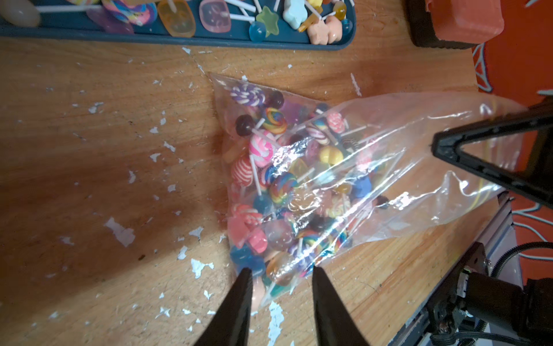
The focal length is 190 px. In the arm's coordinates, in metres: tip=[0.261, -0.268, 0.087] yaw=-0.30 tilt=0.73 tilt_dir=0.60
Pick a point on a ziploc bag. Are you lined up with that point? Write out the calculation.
Ziploc bag: pixel (337, 178)
Going straight down, the gripper lands at: (237, 241)
Offset right in the picture ≈ 0.055 m
Offset up in the picture ≈ 0.046 m
Picture right, in the arm's axes = (cos(yaw), sin(yaw)) = (cos(-0.30), sin(-0.30)) = (0.955, -0.296)
Picture up, in the arm's axes = (-sin(yaw), cos(yaw)) = (0.296, 0.955)
Move = offset right × picture right + offset up × picture up = 0.055 × (0.955, -0.296) + 0.046 × (0.296, 0.955) = (0.066, 0.028) m
Target = tip + move = (0.261, -0.268) + (0.066, 0.028) = (0.327, -0.240) m
Distance to move = √(0.066² + 0.028²) = 0.072 m
Lined up (within 0.02 m)? 0.072 ≥ 0.02, so no
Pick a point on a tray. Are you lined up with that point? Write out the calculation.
Tray: pixel (60, 25)
Going straight down, the gripper lands at: (237, 241)
Offset right in the picture ≈ -0.107 m
Offset up in the picture ≈ 0.127 m
Picture right, in the arm's axes = (cos(yaw), sin(yaw)) = (cos(-0.30), sin(-0.30)) = (0.955, -0.296)
Picture up, in the arm's axes = (-sin(yaw), cos(yaw)) = (0.296, 0.955)
Move = offset right × picture right + offset up × picture up = -0.107 × (0.955, -0.296) + 0.127 × (0.296, 0.955) = (-0.065, 0.153) m
Target = tip + move = (0.261, -0.268) + (-0.065, 0.153) = (0.196, -0.115) m
Distance to move = √((-0.065)² + 0.153²) = 0.166 m
Lined up (within 0.02 m)? 0.166 ≥ 0.02, so no
